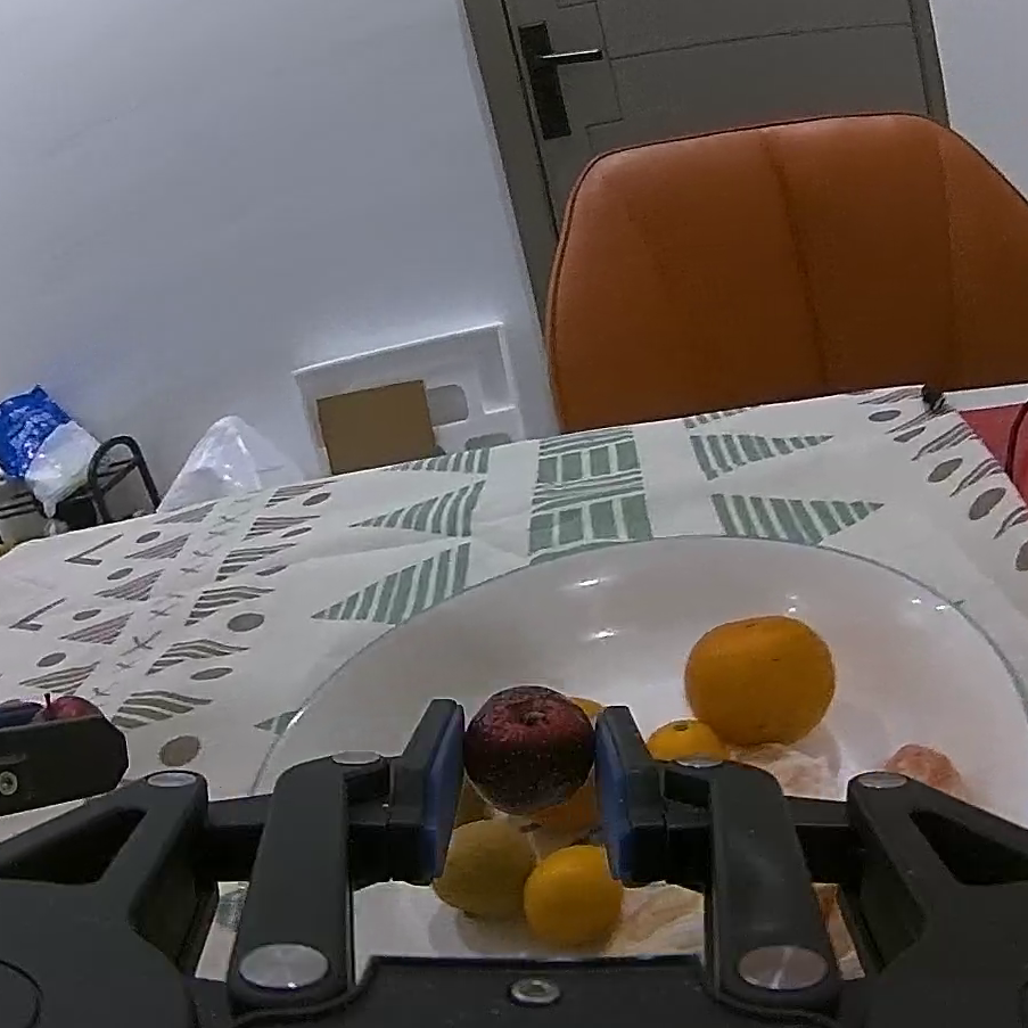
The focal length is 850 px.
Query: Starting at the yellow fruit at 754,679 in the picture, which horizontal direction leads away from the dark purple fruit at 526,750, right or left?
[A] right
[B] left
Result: [A] right
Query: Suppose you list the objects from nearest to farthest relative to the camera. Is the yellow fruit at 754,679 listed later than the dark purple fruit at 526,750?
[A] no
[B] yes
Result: [B] yes
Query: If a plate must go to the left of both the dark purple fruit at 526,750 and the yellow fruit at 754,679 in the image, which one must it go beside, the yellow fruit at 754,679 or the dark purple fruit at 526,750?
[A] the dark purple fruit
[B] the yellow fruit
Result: [A] the dark purple fruit
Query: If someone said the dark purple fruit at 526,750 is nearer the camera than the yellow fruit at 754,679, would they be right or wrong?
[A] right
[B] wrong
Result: [A] right
